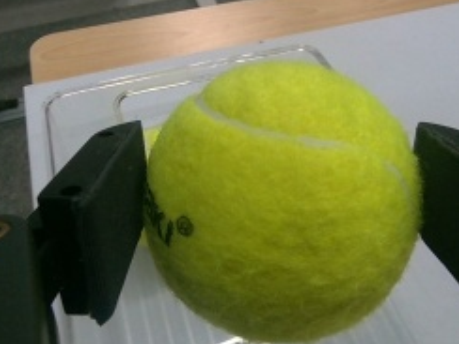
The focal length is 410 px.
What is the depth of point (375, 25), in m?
0.39
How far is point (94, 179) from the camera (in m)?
0.08
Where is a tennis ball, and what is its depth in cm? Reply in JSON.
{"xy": [286, 205], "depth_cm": 6.6}
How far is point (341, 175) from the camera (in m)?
0.07
